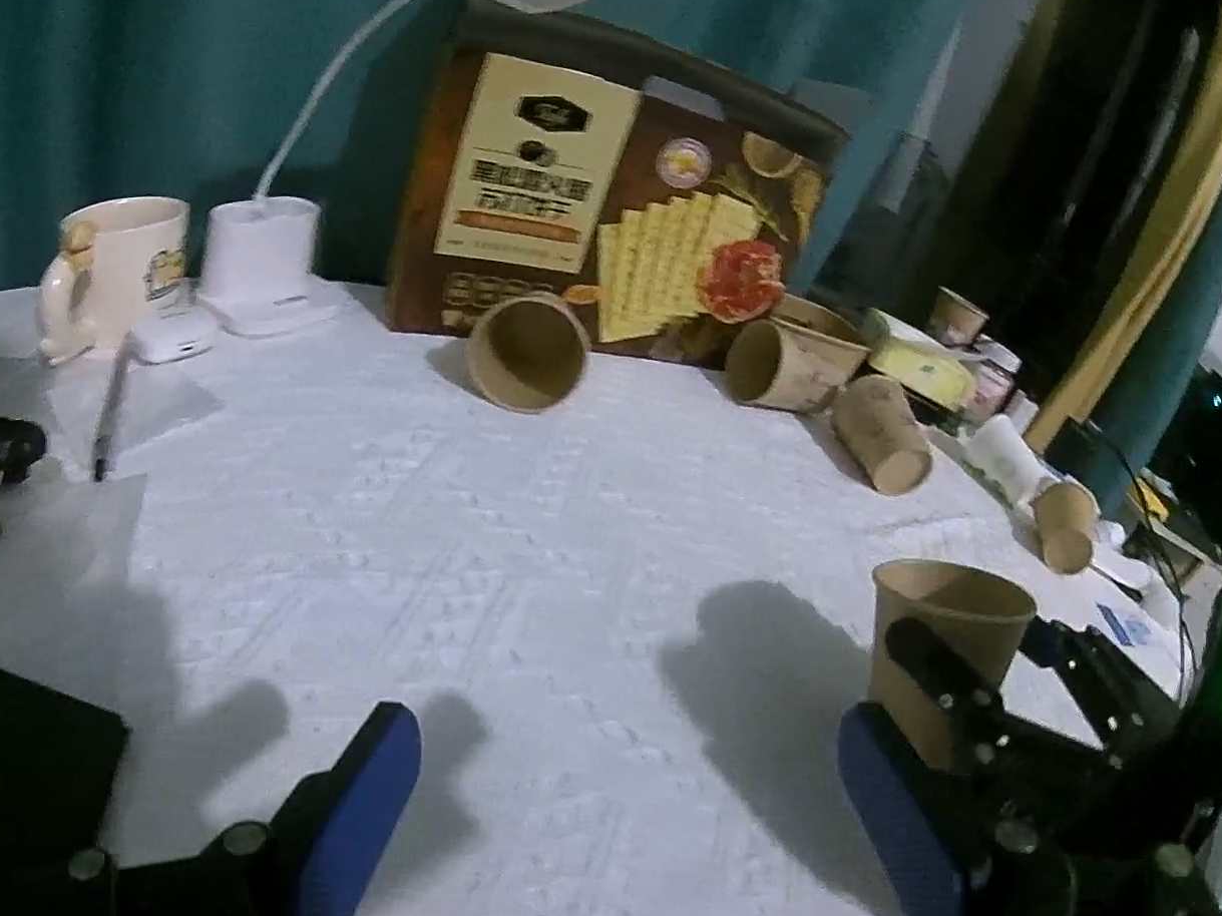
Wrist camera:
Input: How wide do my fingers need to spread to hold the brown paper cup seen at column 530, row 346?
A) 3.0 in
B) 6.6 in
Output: A) 3.0 in
